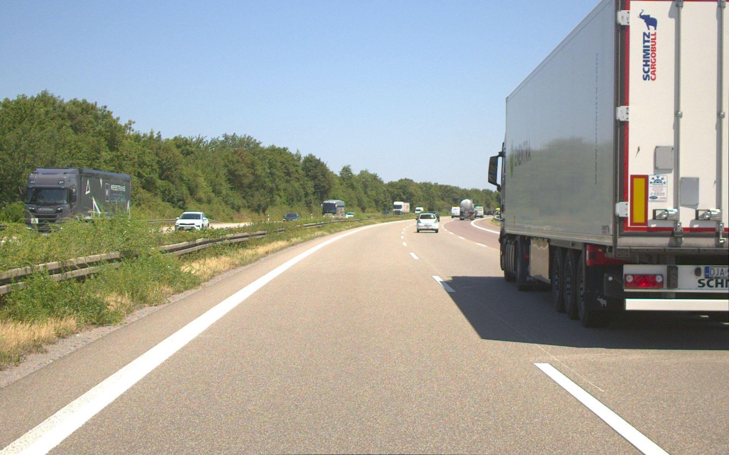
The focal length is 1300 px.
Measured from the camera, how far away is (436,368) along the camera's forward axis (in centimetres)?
1272

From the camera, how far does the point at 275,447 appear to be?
8.31 meters

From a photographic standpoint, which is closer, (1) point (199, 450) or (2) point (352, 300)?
(1) point (199, 450)

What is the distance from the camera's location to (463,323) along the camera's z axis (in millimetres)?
17794

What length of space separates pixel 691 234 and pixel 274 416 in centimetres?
547

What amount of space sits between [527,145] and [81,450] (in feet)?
60.7

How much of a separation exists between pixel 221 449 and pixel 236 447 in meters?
0.16

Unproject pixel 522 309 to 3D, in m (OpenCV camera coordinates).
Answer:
(2.52, 1.36, 20.45)

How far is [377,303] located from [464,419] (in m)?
12.0

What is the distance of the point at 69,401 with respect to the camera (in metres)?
10.4

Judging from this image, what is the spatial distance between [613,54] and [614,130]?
35.5 inches

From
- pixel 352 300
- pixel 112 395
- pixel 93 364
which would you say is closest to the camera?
pixel 112 395

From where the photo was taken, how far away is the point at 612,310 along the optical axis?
15573 millimetres

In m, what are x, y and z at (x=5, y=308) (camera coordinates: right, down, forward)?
(-4.38, 1.04, 15.99)

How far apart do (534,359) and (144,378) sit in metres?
4.14

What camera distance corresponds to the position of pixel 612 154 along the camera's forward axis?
15.4m

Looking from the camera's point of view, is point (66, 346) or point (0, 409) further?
point (66, 346)

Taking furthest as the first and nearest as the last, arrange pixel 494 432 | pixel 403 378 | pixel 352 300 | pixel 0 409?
pixel 352 300
pixel 403 378
pixel 0 409
pixel 494 432

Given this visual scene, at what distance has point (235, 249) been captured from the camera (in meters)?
40.4

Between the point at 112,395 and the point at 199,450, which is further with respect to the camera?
the point at 112,395

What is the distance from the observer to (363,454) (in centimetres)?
817

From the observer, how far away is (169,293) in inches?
885

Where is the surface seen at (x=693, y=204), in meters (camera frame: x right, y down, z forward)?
(3.35, -0.18, 13.17)
